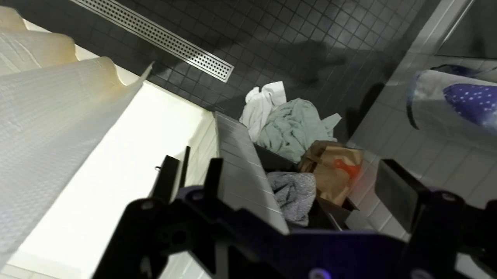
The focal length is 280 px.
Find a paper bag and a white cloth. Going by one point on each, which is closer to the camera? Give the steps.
Paper bag: at (330, 160), depth ≈ 100.4 cm
White cloth: at (263, 100), depth ≈ 115.3 cm
Depths: 100.4 < 115.3
Closer: paper bag
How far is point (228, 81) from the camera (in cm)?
115.1
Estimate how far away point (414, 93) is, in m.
0.855
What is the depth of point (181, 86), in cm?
113.9
